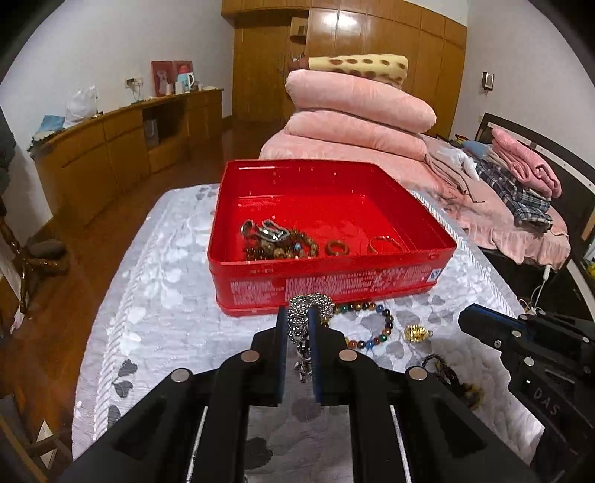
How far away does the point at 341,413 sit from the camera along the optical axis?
0.460ft

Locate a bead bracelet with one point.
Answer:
(376, 327)

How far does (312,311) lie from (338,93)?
90.9 cm

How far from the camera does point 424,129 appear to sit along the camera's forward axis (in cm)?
77.2

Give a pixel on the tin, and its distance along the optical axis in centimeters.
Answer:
(331, 268), 17.7 centimeters

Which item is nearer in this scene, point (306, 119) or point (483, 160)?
point (306, 119)

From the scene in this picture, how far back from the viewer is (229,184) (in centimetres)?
31.1

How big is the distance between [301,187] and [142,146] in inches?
63.52

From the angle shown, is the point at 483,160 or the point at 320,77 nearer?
the point at 320,77

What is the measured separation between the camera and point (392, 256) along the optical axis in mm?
182

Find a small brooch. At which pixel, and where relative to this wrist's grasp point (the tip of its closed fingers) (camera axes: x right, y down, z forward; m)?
(417, 333), offset (0.119, 0.045, 0.064)

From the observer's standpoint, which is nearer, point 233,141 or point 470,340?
point 470,340

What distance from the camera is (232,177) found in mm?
327

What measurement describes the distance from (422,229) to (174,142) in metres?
2.03

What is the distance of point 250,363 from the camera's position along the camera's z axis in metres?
0.07

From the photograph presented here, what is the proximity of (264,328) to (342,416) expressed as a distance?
102 mm

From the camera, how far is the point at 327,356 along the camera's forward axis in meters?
0.08

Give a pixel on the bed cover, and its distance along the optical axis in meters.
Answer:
(156, 297), 0.201 meters

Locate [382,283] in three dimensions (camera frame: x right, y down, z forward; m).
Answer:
(0.081, 0.029, 0.206)

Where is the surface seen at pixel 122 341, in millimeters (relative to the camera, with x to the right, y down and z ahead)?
(-166, 83, 157)

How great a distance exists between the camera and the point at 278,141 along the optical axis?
808 millimetres
